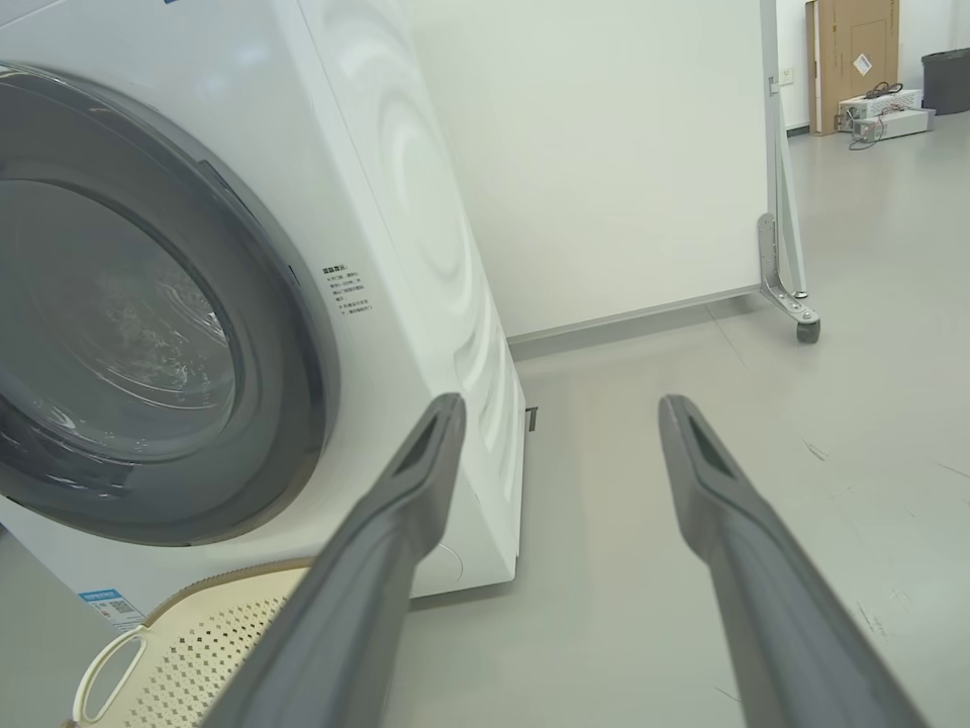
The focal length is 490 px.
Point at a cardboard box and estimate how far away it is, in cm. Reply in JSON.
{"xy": [859, 47], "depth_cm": 238.2}
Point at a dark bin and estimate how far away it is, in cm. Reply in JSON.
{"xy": [953, 64], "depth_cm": 218.4}
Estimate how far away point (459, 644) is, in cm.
58.7
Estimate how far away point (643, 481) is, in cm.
73.6
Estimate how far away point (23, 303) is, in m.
0.462
